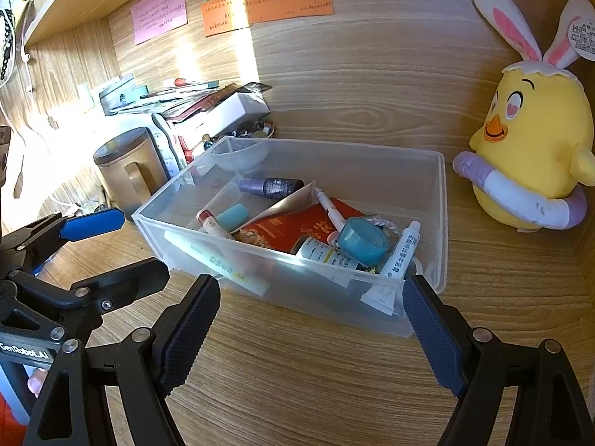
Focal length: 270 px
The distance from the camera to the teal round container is 20 centimetres.
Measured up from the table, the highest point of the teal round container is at 5 centimetres.
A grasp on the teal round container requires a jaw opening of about 4 centimetres.
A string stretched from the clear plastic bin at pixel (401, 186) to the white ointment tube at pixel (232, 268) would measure 19 centimetres.
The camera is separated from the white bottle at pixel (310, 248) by 19 centimetres.
